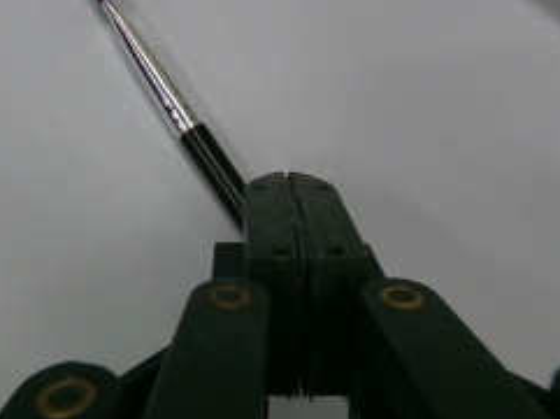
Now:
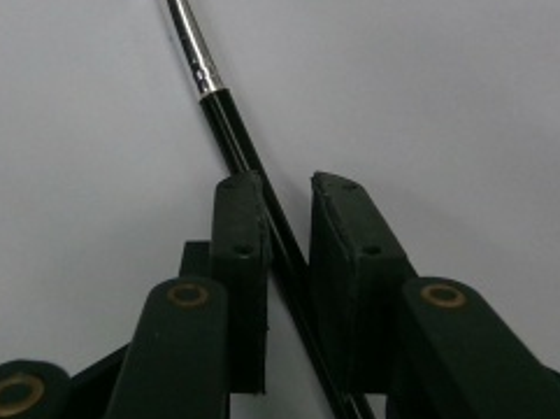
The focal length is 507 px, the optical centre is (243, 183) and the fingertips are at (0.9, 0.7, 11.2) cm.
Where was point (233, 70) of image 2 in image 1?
[206, 106]
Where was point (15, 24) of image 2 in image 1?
out of view
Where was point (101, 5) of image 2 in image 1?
[70, 48]
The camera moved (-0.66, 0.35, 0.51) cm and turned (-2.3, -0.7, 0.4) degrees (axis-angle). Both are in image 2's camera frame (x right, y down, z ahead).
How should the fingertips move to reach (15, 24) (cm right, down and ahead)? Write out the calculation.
Same point in image 1: out of view, so can't triangulate
Depth ~ 12.4 cm
Right of the camera = (x - centre x) * depth / focal length = (15 - 243) * 12.4 / 507 = -5.6 cm
Down from the camera = (y - centre y) * depth / focal length = (24 - 183) * 12.4 / 507 = -3.9 cm
Offset = (right, down, depth) - fingertips = (-5.6, -3.9, 12.4) - (0.9, 0.7, 11.2) = (-6.5, -4.6, 1.2) cm
Between the fingers? no
